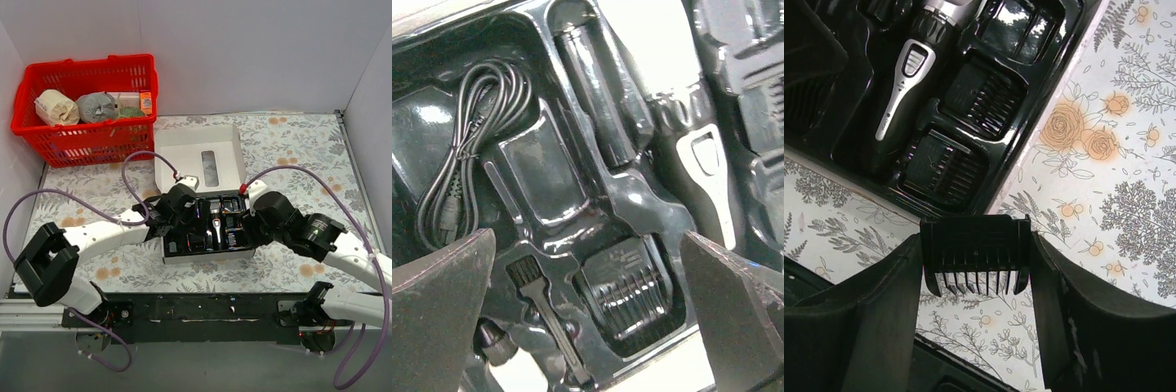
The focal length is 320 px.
Prompt: How much approach distance remains between the fingertips and the slim clipper near column 707, row 192? No need to be exact.
Response: 3 cm

Prompt: Is the comb attachment near column 626, row 290 positioned less than 1.8 cm from the arm's fingertips? Yes or no?
Response: no

Prompt: In this wrist-cam shot, is the slim clipper near column 707, row 192 right of the fingers? Yes or no?
Response: yes

Prompt: In which direction and by how much should the end effector translate sideways to align with the small brush near column 544, row 310? No need to be exact.
Response: left by 2 cm

